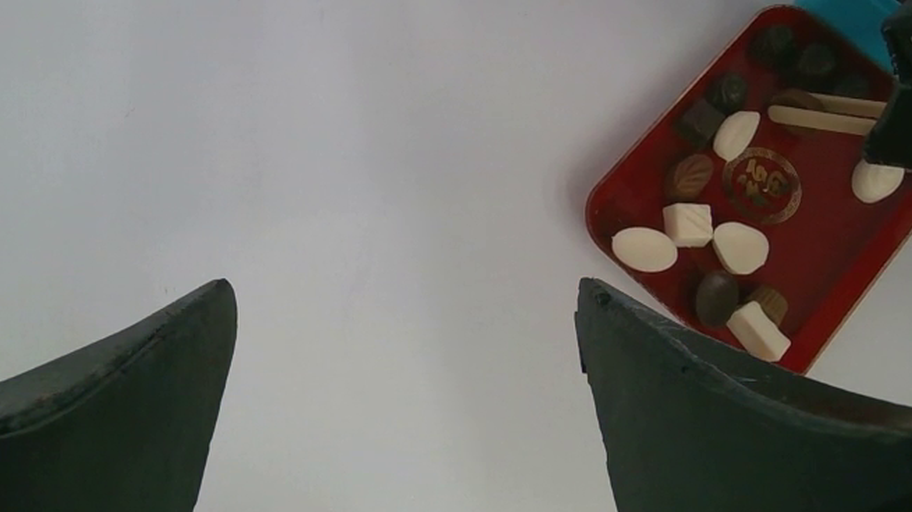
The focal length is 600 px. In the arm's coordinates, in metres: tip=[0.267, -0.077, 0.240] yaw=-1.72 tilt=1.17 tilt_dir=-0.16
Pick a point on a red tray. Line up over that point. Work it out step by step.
Red tray: pixel (836, 241)
Going straight down, the gripper lands at: (397, 355)
Error right in the image ≈ 0.291 m
Error up in the image ≈ 0.073 m
Image right, in the arm's axes = (cos(yaw), sin(yaw)) = (cos(-1.72), sin(-1.72)) = (-0.149, -0.989)
Image up, in the arm's axes = (-sin(yaw), cos(yaw)) = (0.989, -0.149)
Move = error right × image right + error up × image up = 0.291 × (-0.149, -0.989) + 0.073 × (0.989, -0.149) = (0.029, -0.299) m
Goal = tip + move = (0.267, -0.077) + (0.029, -0.299) = (0.296, -0.376) m
Length of the move = √(0.029² + (-0.299)²) = 0.300 m
Already lined up (within 0.02 m)? 0.300 ≥ 0.02, so no
